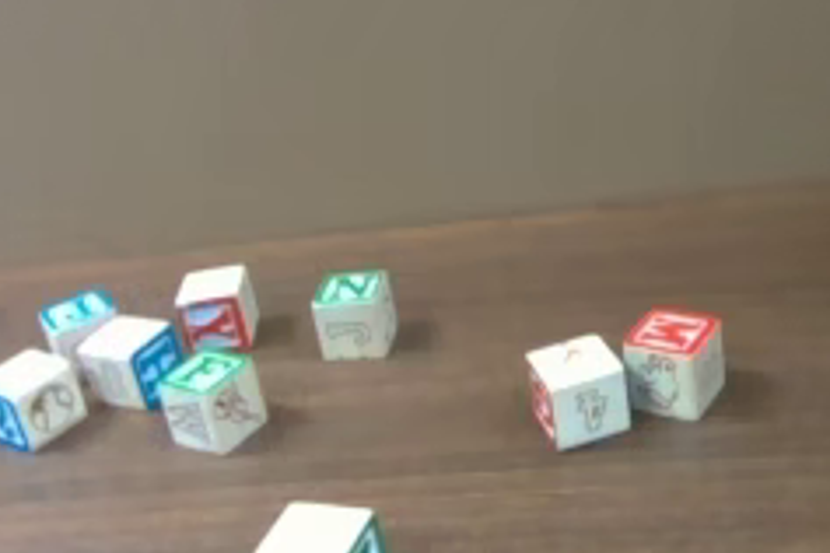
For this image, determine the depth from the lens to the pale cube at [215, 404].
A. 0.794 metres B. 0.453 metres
B.

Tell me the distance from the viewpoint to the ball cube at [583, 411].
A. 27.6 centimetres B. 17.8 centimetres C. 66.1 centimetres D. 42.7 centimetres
D.

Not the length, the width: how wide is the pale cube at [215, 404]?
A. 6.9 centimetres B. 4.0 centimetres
B.

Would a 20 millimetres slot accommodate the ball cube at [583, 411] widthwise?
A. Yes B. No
B.

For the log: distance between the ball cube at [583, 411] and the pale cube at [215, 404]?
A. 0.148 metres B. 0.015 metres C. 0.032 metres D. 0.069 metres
A.

